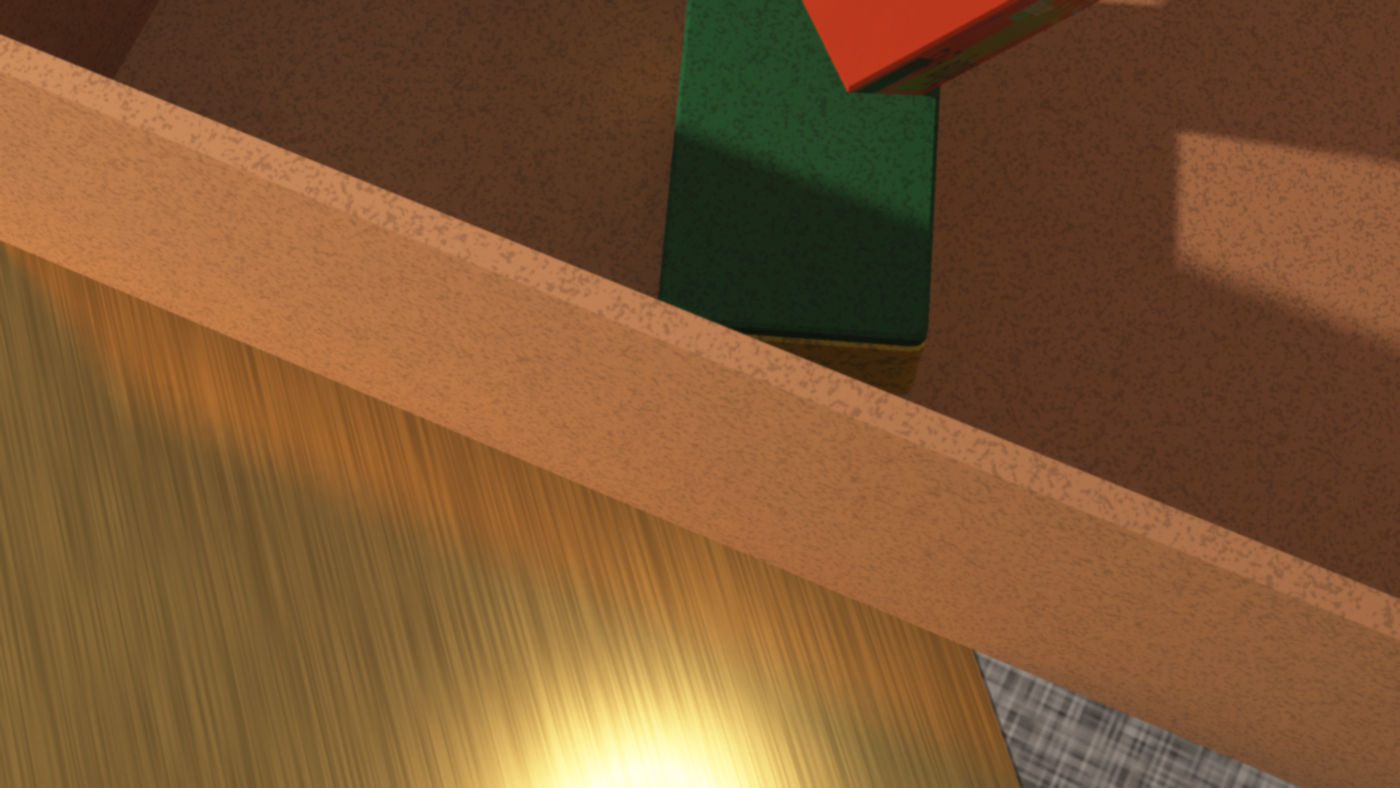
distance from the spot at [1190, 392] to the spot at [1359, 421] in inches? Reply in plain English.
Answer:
Just about 1.5 in.
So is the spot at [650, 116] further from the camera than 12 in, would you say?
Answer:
yes
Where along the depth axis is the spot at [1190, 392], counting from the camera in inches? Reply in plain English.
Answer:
Maybe 17.3 in.
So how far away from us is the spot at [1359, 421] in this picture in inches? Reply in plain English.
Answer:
Looks like 17.2 in.
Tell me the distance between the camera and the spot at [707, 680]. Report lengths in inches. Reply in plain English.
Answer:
Close to 16.6 in.
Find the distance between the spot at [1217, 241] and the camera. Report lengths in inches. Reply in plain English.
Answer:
Its depth is about 17.7 in.
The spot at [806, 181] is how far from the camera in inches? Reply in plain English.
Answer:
Estimated at 16.3 in.
